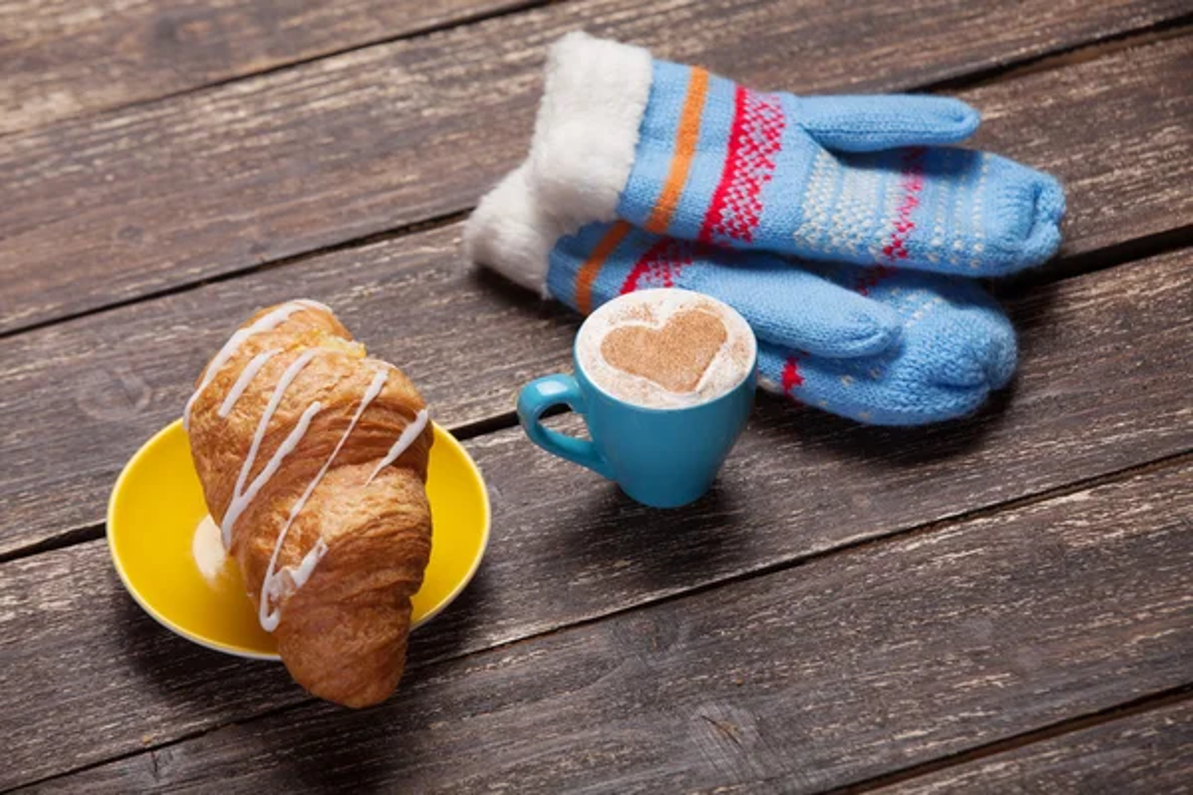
distance camera to the blue cup = 34.8 inches.
depth at the white fur cuff at [589, 126] = 38.7 inches.
the blue cup at [641, 434] ↔ the croissant at [319, 491] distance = 4.9 inches.
nearer the camera, the yellow plate or the spot at pixel [110, 229] = The yellow plate.
estimated 3D distance, the yellow plate at [219, 599] to the white fur cuff at [589, 126] = 10.0 inches.
